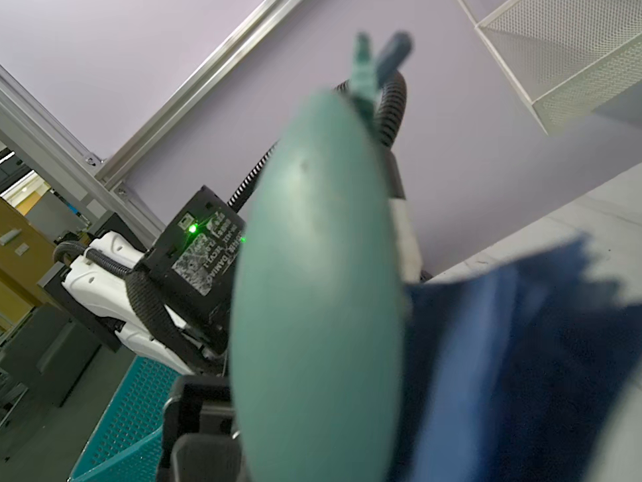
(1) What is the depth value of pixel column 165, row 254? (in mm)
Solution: 215 mm
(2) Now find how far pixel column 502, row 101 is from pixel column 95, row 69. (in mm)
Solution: 538 mm
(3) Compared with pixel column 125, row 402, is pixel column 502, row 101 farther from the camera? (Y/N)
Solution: N
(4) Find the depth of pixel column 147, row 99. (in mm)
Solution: 597 mm
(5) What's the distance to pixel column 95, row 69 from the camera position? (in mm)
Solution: 581 mm
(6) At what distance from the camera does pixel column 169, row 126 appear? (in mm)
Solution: 592 mm
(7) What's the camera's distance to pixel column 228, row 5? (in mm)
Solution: 511 mm
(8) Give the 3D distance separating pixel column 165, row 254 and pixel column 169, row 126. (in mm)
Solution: 429 mm
